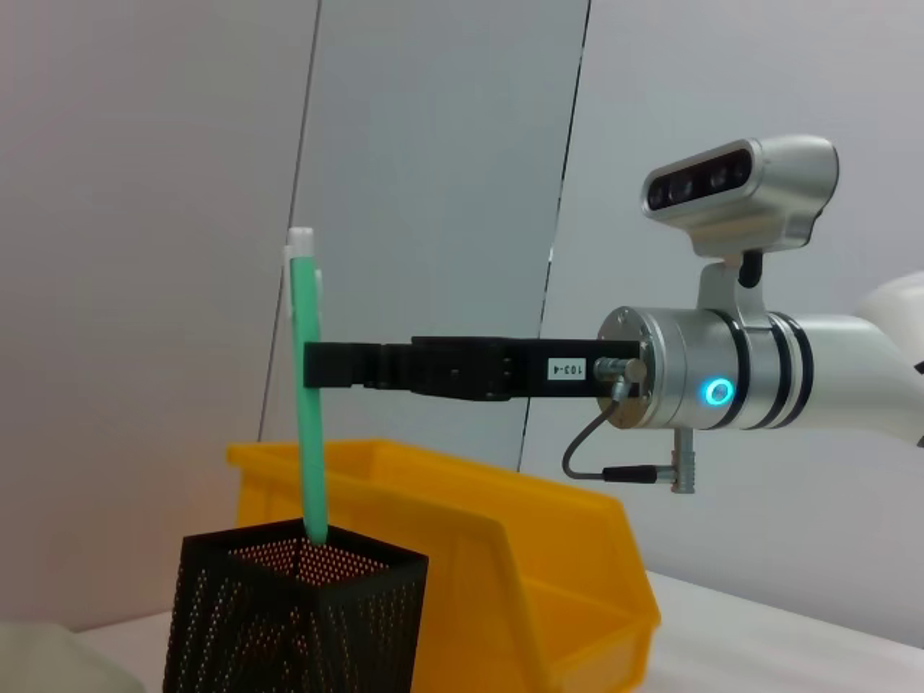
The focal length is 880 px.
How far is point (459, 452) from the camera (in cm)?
84.5
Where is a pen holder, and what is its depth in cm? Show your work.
Position in the image: (289, 612)
Edges: (173, 605), (422, 605)
Span in pixels = 422 − 173 = 249 px
True span ≈ 9.7 cm
Depth = focal length × true span ÷ span in pixels = 880 × 9.7 ÷ 249 = 34.3 cm
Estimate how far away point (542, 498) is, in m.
0.533
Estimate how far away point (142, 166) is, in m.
0.507
